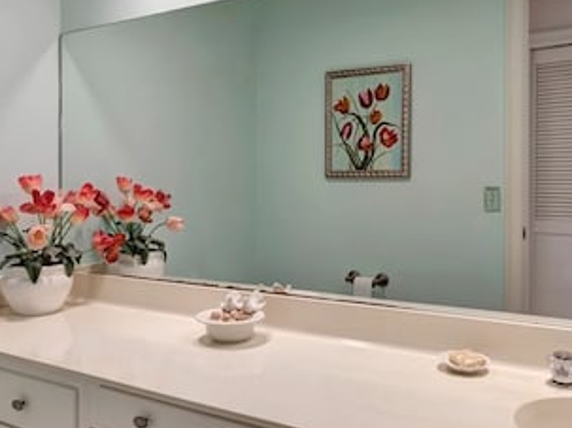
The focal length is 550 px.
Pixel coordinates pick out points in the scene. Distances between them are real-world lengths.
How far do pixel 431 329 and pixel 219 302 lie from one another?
686 mm

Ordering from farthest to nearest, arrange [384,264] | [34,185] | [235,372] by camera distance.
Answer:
[34,185] → [384,264] → [235,372]

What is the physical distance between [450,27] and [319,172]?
539mm

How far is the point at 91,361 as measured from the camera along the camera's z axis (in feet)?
4.34

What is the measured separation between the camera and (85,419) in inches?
49.9

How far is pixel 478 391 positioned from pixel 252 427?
1.50 ft

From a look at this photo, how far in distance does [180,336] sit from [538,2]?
126 centimetres

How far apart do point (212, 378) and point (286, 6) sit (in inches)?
41.4

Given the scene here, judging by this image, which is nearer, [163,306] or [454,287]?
[454,287]

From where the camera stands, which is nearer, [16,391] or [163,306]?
[16,391]

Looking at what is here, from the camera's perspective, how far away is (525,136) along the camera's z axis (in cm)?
128

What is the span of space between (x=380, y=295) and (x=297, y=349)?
0.28 metres

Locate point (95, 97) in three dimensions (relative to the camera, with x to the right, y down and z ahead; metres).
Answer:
(-0.72, -0.45, 2.06)

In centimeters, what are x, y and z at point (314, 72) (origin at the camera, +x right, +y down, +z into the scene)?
(9, -42, 160)

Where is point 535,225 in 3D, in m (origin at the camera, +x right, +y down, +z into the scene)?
(0.59, 0.02, 1.29)

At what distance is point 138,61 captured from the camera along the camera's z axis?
1.97 meters

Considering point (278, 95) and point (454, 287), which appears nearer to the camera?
point (454, 287)

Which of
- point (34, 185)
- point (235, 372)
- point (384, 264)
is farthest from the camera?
point (34, 185)

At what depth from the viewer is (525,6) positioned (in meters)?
1.27

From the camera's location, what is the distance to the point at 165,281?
1900 mm

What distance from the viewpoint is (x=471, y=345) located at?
4.33 feet

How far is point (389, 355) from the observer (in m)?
1.35

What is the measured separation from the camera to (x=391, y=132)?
1487mm
